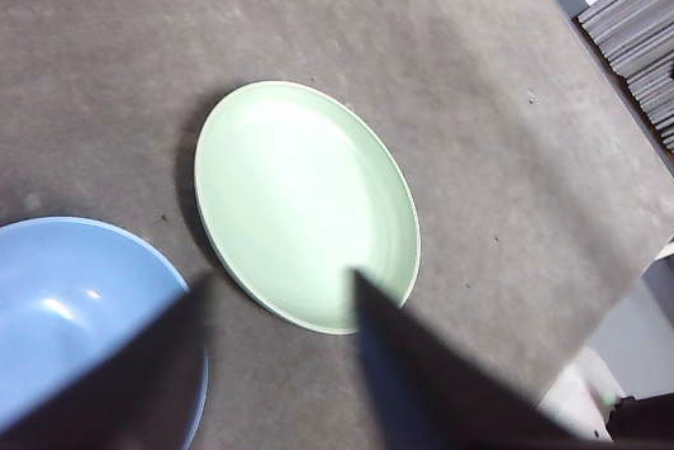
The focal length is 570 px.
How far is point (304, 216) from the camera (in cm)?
43.2
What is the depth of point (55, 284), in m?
0.305
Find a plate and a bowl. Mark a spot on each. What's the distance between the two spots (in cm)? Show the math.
Plate: pixel (300, 198), depth: about 43.9 cm
Bowl: pixel (23, 336), depth: about 29.4 cm
Gap in the image plane: about 15.6 cm
Depth gap = 43.9 - 29.4 = 14.5 cm
Straight-line distance = sqrt(gap in the image plane^2 + depth gap^2) = sqrt(15.6^2 + 14.5^2) = 21.3 cm
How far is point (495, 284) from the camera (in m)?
0.532
